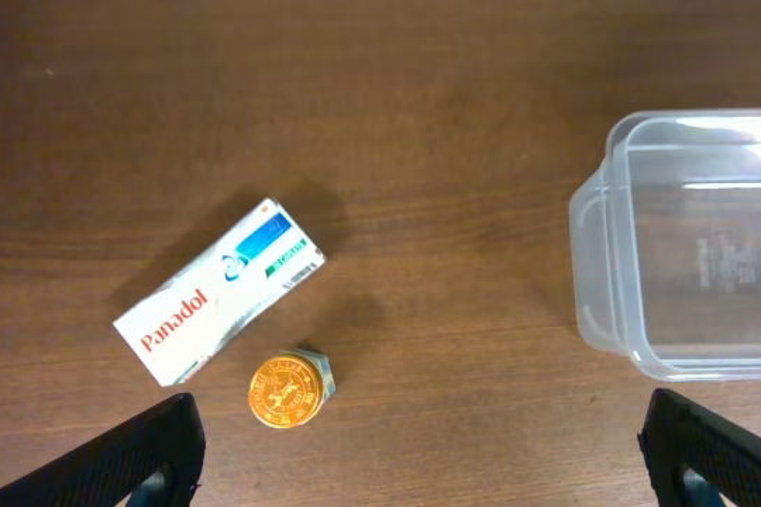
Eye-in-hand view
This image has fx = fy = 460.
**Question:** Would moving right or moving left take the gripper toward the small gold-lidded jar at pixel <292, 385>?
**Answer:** left

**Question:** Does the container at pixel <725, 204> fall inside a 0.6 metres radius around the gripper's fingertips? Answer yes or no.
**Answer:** yes

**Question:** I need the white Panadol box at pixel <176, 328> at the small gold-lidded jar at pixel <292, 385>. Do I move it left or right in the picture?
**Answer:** right

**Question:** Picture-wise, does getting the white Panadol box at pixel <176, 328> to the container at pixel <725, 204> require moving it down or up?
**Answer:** up

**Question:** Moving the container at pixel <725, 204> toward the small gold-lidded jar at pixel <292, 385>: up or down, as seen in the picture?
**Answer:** down

